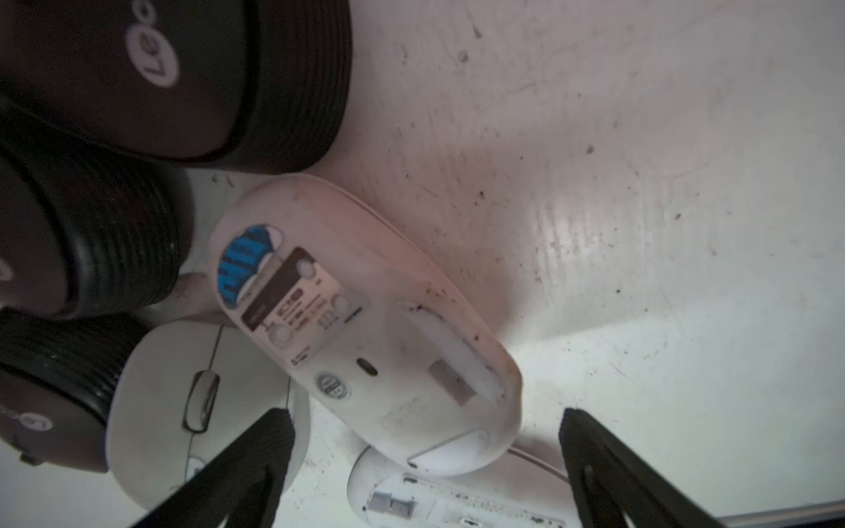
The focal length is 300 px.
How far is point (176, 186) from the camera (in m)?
0.099
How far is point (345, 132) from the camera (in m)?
0.089
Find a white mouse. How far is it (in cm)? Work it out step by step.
Pixel: (327, 287)
Edge pixels: (236, 204), (505, 450)
Size in the image = √((505 - 236)² + (450 - 204)²) = 365 px
Real size ≈ 10.1 cm
Distance = focal length × real size / size in the image = 300 × 10.1 / 365 = 8.3 cm
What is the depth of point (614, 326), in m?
0.113
